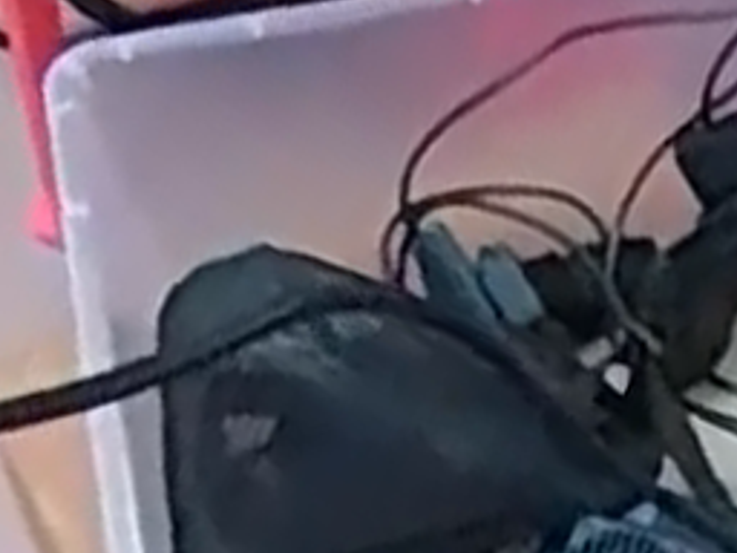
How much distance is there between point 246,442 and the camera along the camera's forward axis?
0.691m

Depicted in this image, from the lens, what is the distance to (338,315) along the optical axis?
70.9 centimetres

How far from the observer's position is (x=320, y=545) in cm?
68.1

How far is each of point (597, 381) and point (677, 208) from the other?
4.02 inches

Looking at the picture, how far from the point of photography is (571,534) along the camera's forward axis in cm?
66.9

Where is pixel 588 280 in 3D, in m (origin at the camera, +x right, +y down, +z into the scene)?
(0.083, 0.002, 0.772)

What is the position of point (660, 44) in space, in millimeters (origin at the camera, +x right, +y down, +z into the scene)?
(109, -87, 762)

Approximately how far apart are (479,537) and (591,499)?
0.039 metres

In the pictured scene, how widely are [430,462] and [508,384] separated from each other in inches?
1.65

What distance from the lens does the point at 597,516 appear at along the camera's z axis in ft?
2.193

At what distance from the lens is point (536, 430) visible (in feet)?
2.269

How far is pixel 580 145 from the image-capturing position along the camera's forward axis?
2.609ft

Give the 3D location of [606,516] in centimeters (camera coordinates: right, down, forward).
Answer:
(7.8, 7.9, 67.2)

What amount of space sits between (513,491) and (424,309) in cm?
7.7

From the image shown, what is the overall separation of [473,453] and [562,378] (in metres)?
0.048

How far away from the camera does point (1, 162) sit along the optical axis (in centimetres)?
149.6

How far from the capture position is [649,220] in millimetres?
789
